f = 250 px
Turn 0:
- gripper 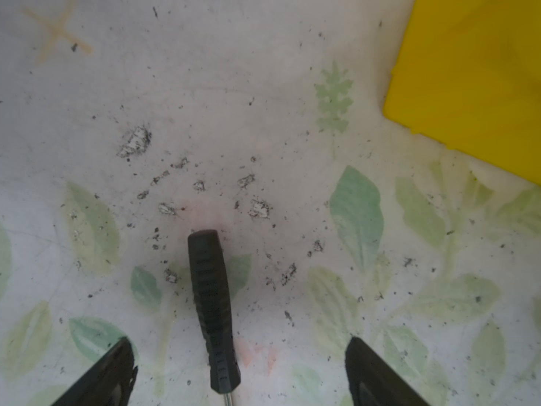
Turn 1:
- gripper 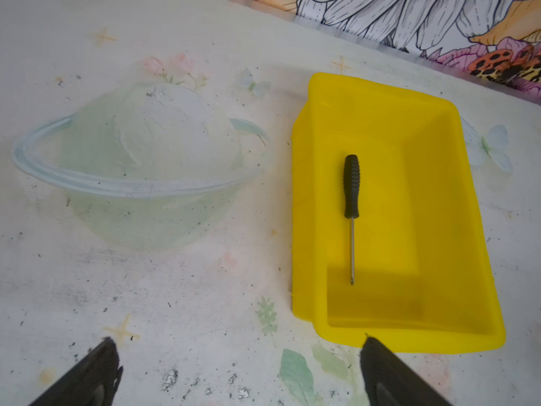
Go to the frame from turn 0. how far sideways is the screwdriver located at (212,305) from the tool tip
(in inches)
0.5 in left.
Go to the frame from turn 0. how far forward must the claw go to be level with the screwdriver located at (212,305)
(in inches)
0.8 in.
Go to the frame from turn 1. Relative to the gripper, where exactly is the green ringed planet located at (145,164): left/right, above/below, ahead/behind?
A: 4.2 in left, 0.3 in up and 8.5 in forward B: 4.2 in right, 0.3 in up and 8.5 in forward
A: 4.2 in left, 0.3 in up and 8.5 in forward
